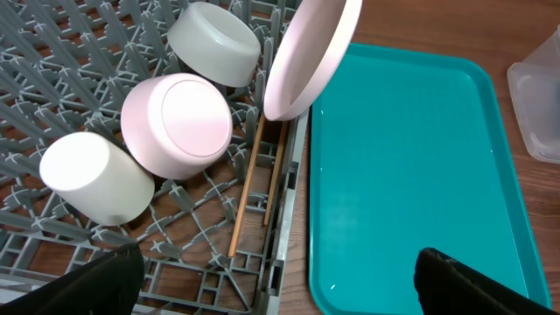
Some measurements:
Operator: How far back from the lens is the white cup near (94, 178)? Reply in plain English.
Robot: Measured from the camera, the white cup near (94, 178) is 23.9 centimeters away.
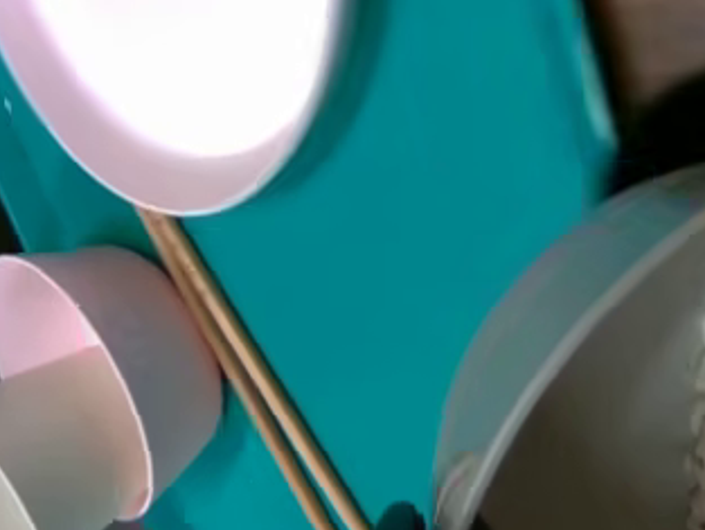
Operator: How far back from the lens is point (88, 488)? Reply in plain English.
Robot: Measured from the camera, point (88, 488) is 27.1 centimeters away.
